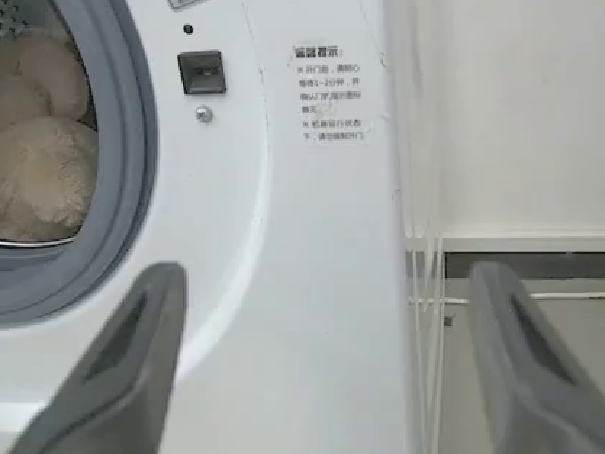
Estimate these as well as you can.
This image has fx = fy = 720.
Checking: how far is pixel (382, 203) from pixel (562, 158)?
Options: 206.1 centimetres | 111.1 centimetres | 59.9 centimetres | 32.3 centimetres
59.9 centimetres
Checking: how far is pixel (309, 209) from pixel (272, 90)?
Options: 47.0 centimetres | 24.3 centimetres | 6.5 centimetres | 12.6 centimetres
6.5 centimetres
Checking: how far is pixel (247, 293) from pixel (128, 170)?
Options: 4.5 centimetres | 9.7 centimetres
9.7 centimetres
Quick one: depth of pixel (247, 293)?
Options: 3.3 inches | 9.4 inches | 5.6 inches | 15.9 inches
15.9 inches
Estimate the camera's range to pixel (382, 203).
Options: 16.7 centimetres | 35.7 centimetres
35.7 centimetres
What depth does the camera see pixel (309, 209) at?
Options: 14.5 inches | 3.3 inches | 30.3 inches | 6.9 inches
14.5 inches
